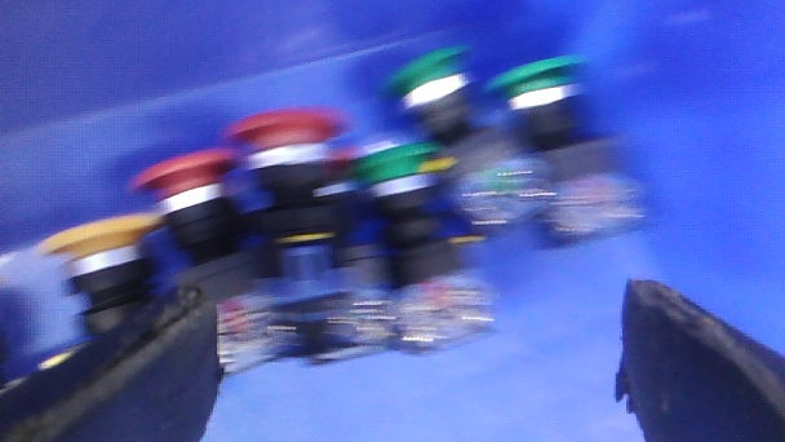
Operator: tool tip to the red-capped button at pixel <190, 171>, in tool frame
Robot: 6.9 cm to the left, 0.4 cm up and 9.5 cm forward.
